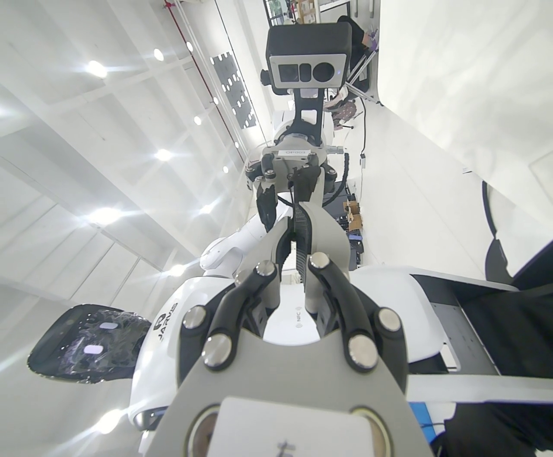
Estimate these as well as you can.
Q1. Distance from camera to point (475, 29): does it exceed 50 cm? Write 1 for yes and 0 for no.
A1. 0

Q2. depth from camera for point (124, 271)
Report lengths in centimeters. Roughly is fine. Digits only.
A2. 431

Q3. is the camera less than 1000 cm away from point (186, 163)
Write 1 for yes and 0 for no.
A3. 1

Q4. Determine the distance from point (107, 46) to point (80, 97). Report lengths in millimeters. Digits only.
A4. 1439

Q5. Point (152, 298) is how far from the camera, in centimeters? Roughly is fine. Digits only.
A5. 471

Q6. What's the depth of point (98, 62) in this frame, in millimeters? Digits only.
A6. 3933

